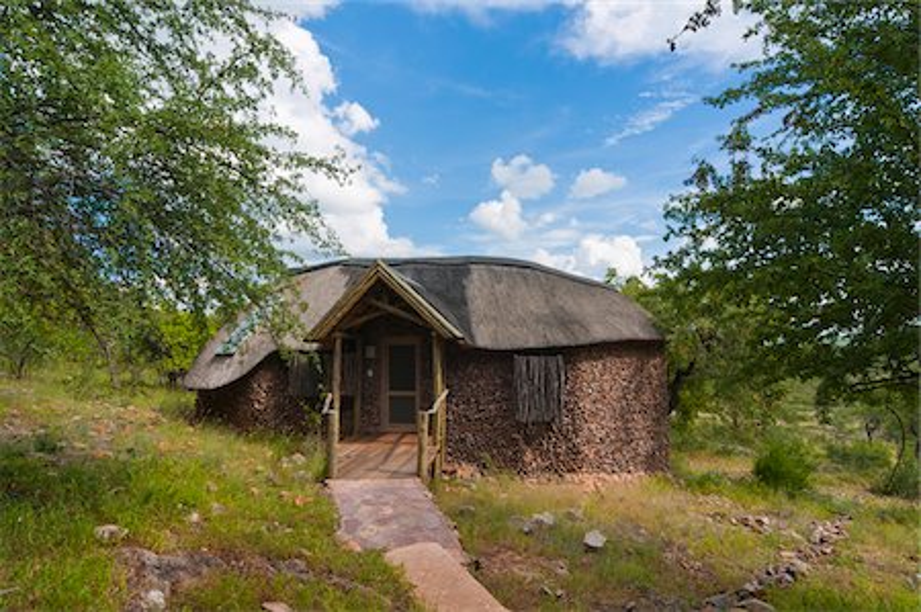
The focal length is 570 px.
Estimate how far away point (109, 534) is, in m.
5.453
